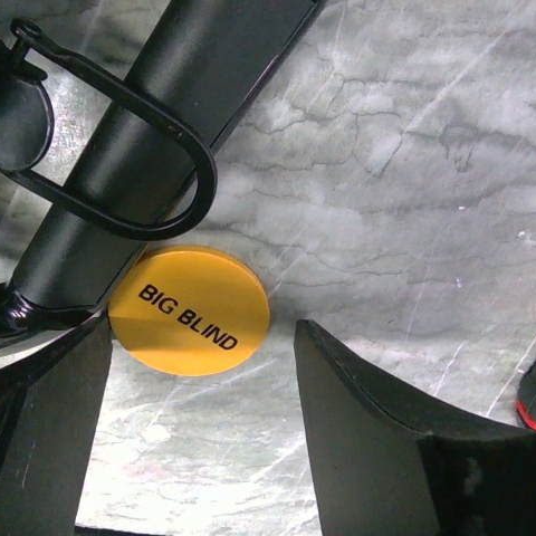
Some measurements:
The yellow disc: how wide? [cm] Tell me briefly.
It's about 4.7 cm across.
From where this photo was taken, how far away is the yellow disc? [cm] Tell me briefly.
The depth is 14.3 cm.
